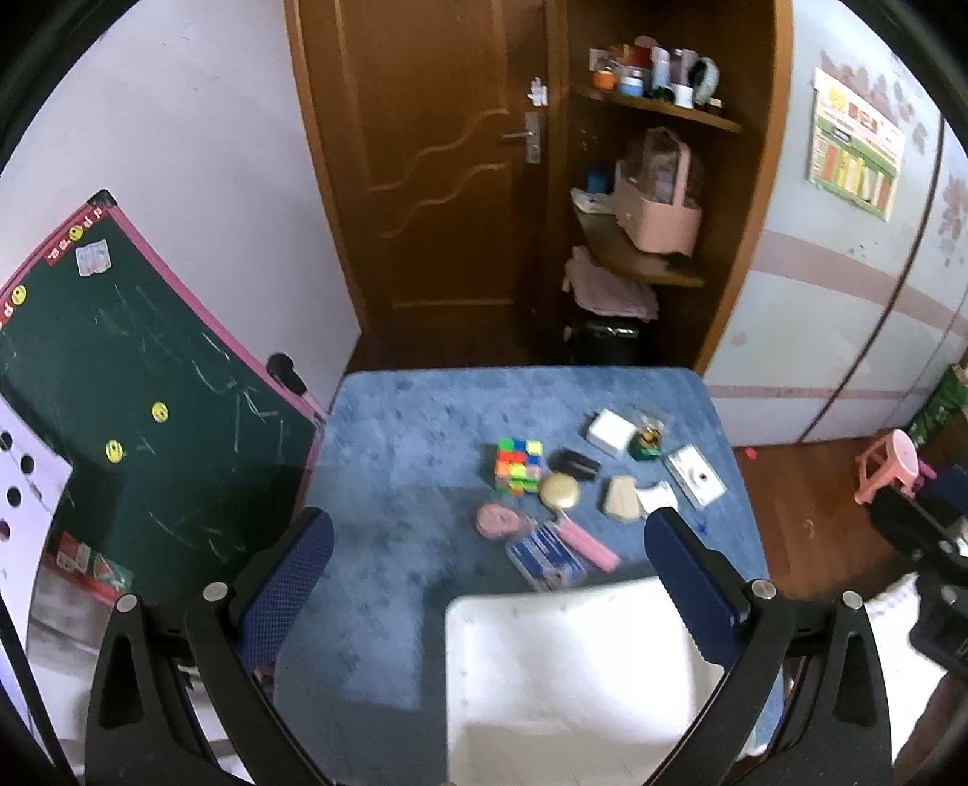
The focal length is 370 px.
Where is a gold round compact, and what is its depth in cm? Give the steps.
Location: (559, 490)
Opposite edges: (539, 491), (578, 491)
Size in pixels = 578 − 539 = 39 px
Physical size ≈ 5.0 cm
Distance from the camera = focal length × physical size ÷ size in pixels = 370 × 5.0 ÷ 39 = 47.4 cm
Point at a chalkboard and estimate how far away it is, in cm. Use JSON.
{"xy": [189, 454], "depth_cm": 42.3}
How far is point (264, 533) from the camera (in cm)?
52.7
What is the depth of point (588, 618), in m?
0.36
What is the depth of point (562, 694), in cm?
30.7
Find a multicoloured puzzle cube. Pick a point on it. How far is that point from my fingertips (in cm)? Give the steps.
Where the fingertips would meet: at (484, 501), depth ≈ 13.1 cm
Multicoloured puzzle cube: at (519, 457), depth ≈ 45.4 cm
Forward = object depth − fingertip depth = 45.4 − 13.1 = 32.3 cm
Right of the fingertips ≈ 4.2 cm
Down from the fingertips ≈ 3.1 cm
Distance = √(forward² + right² + down²) = √(32.3² + 4.2² + 3.1²) = 32.7 cm
